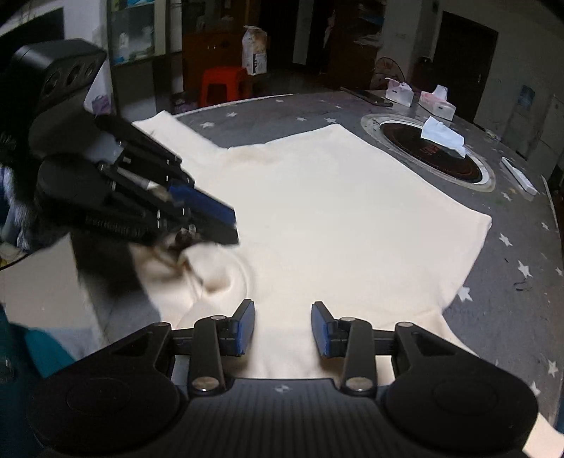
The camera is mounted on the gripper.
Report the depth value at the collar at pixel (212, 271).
0.18 m
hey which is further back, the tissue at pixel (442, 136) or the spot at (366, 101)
the spot at (366, 101)
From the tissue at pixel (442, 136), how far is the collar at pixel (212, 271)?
0.60 m
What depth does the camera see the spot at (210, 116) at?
0.42 m
